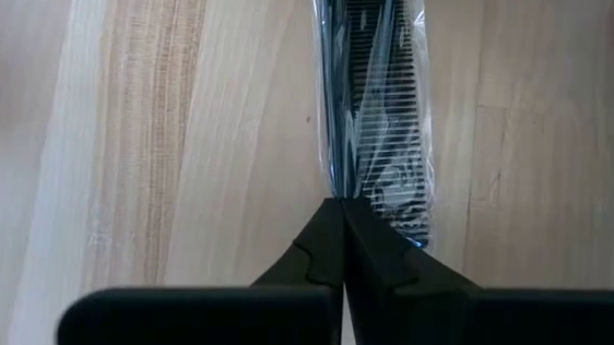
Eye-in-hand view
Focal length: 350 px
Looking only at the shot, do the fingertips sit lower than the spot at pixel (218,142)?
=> Yes.
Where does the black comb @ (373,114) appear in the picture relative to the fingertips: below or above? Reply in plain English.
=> The black comb @ (373,114) appears above the fingertips in the picture.
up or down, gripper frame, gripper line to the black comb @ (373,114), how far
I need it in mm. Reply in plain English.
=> On the wrist cam picture, the black comb @ (373,114) is away from where the fingers aim, vertically, by 30 mm up.
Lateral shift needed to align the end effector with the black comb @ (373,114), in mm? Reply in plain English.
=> The lateral offset of the black comb @ (373,114) from the gripper fingertips is 8 mm to the right.
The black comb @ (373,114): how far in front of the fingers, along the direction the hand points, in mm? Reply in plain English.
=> Looking down the gripper's axis, the fingertips are behind the black comb @ (373,114) by 8 mm.
